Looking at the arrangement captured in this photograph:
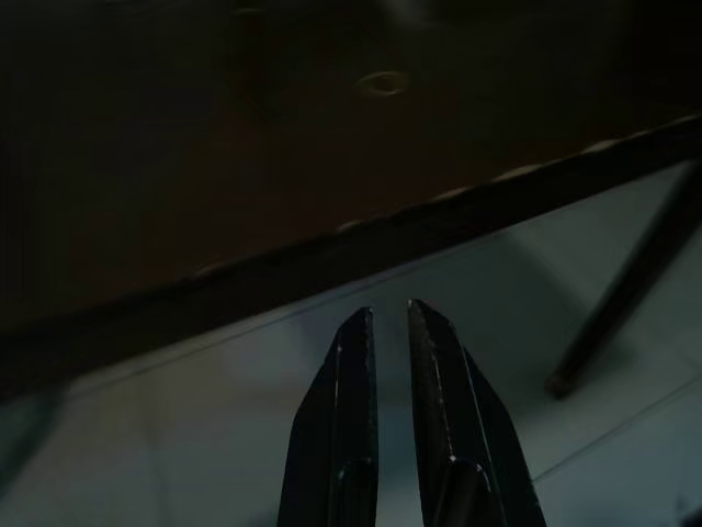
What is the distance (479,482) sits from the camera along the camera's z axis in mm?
66

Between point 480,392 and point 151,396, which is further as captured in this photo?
point 151,396

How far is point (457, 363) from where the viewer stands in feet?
0.27

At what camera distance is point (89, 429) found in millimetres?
821

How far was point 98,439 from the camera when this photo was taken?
0.81 metres

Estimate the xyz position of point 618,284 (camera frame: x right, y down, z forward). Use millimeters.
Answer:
(423, 35, 724)

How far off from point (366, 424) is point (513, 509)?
0.95 inches

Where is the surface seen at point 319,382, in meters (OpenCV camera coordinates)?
(-0.007, 0.022, 0.084)

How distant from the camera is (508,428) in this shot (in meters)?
0.07

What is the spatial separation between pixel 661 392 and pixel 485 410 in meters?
1.08

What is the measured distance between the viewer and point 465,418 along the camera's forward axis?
0.240ft

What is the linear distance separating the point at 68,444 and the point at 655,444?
3.576 feet

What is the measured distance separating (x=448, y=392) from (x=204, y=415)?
2.832 ft

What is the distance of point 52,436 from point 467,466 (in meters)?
0.98

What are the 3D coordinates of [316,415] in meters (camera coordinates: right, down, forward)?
(-0.007, 0.026, 0.076)

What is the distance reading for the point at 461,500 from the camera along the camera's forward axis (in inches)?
2.71

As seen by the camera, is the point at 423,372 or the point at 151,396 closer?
the point at 423,372

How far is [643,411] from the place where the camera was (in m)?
0.90

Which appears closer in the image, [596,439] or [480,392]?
[480,392]

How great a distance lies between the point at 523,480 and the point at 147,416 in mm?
913

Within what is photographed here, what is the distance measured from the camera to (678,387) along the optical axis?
939 mm
